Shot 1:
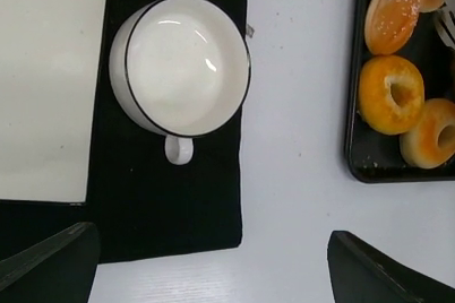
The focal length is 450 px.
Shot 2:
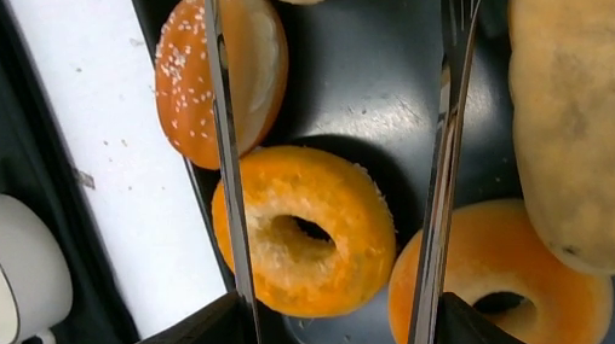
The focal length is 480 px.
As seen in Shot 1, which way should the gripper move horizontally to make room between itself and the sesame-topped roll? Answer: left
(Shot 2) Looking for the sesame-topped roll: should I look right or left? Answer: left
